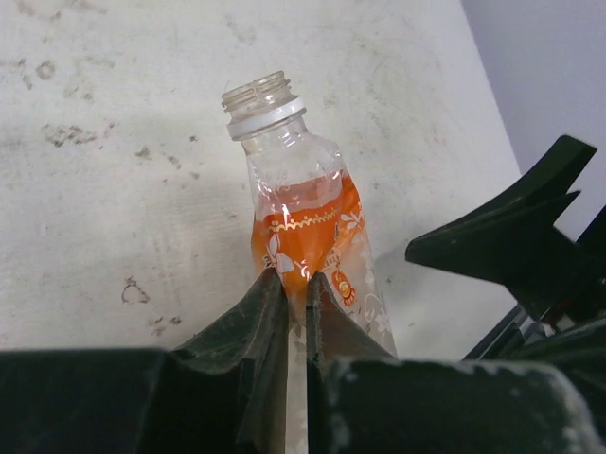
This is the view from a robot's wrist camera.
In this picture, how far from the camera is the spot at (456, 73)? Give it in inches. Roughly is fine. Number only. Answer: 22
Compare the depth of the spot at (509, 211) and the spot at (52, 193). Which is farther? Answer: spot at (509, 211)
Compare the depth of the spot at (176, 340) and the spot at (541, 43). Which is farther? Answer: spot at (541, 43)
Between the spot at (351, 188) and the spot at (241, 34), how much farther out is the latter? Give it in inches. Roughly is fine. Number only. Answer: 5
